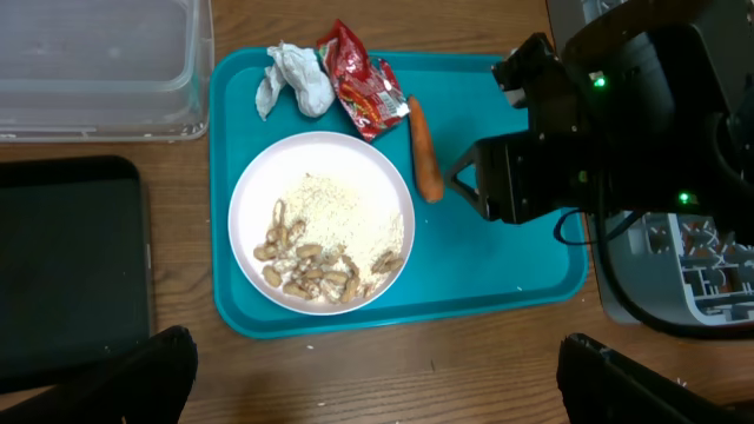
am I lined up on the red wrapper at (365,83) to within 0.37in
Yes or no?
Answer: no
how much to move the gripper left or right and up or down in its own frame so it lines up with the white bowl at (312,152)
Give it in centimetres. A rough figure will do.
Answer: 7cm to the left / 5cm down.
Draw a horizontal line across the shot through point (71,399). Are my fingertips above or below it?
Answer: Above.
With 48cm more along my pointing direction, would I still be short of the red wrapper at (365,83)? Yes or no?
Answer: no
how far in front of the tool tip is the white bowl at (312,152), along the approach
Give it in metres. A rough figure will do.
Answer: 0.32m.
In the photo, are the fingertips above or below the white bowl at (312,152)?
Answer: Below.
